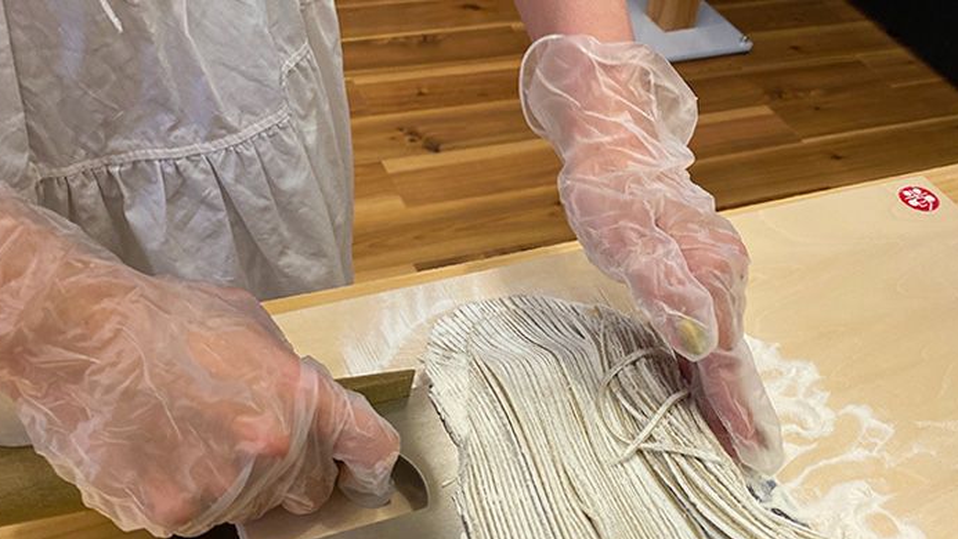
Euclidean the plastic disposable glove at 653,217–pixel 936,510:
18.8 cm.
pixel 936,510 minus pixel 116,357 depth:
11.7 cm.
lens-to-plastic disposable glove at 653,217 distance:
67.2 cm.
Euclidean pixel 158,13–pixel 116,357:
17.0 cm.
sensor-to-pixel 98,100 distance:
63.8 cm.
